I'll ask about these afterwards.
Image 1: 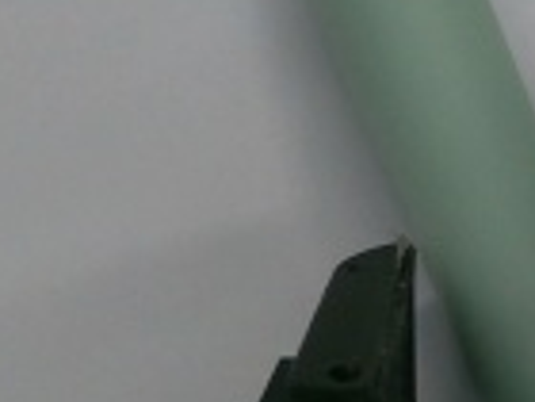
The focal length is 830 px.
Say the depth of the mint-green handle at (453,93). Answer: 4.3 in
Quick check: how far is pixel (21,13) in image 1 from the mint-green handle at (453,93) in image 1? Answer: 3.1 in
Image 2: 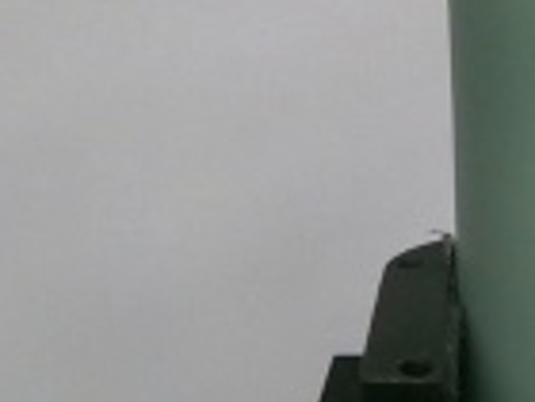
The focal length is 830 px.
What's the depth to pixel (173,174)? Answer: 12.3 in
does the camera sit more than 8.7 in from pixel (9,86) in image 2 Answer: yes
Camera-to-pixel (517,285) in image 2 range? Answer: 3.3 in
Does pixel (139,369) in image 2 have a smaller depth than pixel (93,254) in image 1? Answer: no
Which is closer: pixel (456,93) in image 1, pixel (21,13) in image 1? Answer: pixel (456,93) in image 1
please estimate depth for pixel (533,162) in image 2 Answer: 3.1 in
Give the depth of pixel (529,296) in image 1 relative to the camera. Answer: 3.9 in
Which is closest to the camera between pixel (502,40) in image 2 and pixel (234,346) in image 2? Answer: pixel (502,40) in image 2
